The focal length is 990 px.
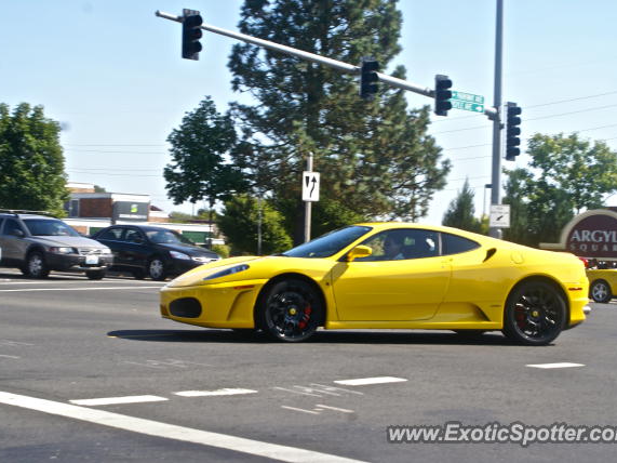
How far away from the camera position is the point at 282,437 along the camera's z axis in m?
5.41

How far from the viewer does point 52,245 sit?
24056 mm

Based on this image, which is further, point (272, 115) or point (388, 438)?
point (272, 115)

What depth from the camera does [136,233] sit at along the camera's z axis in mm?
27690

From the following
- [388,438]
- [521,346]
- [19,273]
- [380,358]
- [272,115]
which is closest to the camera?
[388,438]

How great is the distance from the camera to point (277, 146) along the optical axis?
147 ft

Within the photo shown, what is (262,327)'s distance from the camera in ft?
32.7

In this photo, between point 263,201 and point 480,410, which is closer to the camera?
point 480,410

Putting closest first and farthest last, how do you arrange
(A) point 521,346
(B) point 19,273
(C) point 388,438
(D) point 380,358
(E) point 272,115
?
(C) point 388,438, (D) point 380,358, (A) point 521,346, (B) point 19,273, (E) point 272,115

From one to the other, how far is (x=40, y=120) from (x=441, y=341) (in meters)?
38.2

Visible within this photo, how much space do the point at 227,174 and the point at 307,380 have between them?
120 feet

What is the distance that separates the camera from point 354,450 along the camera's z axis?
5127 millimetres

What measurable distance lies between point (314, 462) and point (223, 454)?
1.56 ft

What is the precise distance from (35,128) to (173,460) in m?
43.1

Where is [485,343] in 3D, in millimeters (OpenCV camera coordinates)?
(1981, 1250, 11028)

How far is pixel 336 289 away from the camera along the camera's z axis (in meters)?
10.1

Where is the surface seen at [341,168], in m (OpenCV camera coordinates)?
(1.47, -2.78, 43.32)

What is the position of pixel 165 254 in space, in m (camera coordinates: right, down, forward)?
(-3.84, 0.63, 26.51)

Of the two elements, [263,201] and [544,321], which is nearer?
[544,321]

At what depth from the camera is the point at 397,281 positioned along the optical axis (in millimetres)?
10365

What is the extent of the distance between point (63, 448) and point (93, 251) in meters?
19.6

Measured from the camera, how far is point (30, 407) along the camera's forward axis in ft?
19.9

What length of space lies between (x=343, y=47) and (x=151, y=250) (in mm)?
20929
